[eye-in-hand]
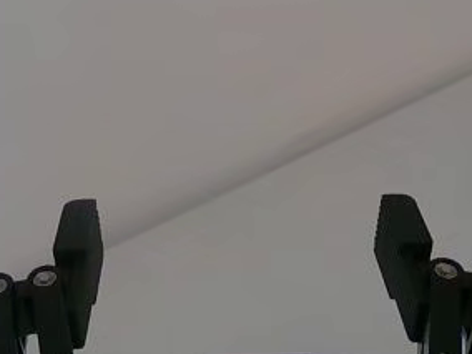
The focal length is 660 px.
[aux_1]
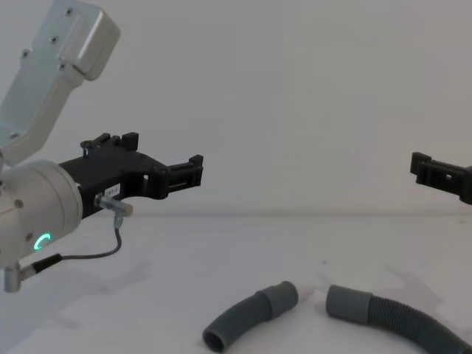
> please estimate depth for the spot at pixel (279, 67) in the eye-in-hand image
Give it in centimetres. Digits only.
38
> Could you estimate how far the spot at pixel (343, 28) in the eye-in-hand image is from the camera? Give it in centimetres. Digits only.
39
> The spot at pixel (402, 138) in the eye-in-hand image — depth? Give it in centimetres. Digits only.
38
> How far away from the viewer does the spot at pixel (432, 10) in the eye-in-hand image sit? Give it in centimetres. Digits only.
42
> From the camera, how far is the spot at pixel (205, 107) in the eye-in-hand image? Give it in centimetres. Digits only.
37
